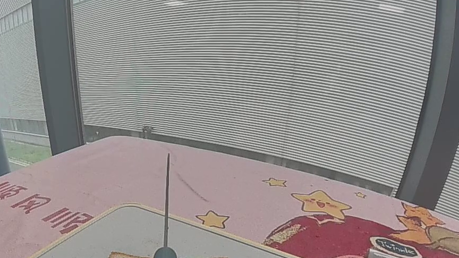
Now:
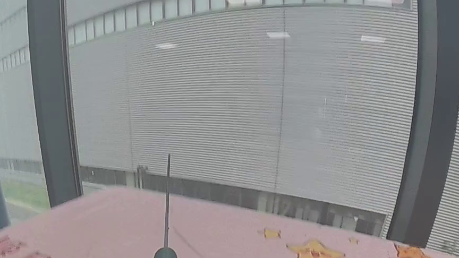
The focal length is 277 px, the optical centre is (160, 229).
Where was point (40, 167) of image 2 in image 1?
[43, 127]
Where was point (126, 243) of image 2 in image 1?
[127, 188]
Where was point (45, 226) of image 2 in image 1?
[46, 171]
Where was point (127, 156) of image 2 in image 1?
[132, 116]
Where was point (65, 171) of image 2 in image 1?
[69, 129]
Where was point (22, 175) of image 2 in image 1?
[25, 136]
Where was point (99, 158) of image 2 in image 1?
[103, 118]
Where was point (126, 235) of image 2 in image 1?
[127, 181]
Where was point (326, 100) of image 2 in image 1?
[337, 64]
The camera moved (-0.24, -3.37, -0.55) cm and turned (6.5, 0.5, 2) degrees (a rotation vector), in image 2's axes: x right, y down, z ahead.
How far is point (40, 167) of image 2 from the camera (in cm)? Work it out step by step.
Match in image 1: (43, 127)
Lens distortion: too large to triangulate
Estimated depth ~ 167.8 cm
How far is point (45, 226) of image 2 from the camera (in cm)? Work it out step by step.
Match in image 1: (46, 171)
Lens distortion: too large to triangulate
Estimated depth ~ 48.2 cm
